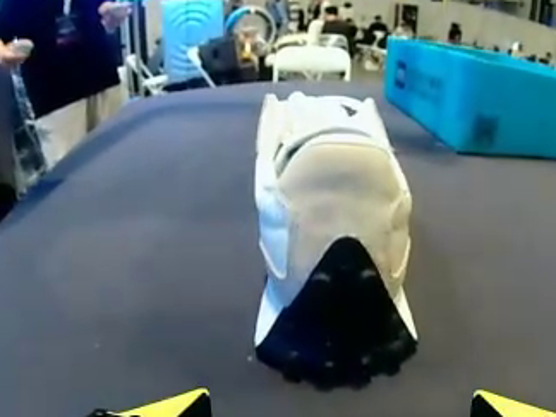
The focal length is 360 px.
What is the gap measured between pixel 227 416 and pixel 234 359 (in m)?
0.038

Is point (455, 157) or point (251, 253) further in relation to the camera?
point (455, 157)

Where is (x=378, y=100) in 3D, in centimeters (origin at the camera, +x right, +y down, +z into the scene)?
(20.7, -23.9, 73.9)

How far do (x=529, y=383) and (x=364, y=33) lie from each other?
699.9 cm

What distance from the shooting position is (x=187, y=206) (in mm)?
362

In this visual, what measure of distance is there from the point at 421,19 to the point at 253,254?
23.301ft

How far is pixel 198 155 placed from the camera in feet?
1.603

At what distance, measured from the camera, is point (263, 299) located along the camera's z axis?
21.9cm

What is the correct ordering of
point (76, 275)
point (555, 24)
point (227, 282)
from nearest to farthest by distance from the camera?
point (227, 282) < point (76, 275) < point (555, 24)

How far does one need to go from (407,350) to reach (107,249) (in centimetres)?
26.8

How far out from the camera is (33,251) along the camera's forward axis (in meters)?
0.319

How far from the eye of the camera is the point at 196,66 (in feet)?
9.583

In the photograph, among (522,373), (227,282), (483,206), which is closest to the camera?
(522,373)

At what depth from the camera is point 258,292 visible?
0.245m

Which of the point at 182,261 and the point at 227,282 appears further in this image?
the point at 182,261

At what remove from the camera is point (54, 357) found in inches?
7.91

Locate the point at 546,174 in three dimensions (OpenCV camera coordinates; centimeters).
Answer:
(37.3, -6.4, 40.9)

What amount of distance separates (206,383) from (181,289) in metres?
0.086

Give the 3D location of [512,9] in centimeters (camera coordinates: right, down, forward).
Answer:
(402.4, -396.6, 495.8)

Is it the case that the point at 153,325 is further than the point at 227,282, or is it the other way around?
the point at 227,282

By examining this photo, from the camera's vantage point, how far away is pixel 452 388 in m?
0.161

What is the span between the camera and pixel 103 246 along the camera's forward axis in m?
0.312

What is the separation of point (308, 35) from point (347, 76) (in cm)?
106.7
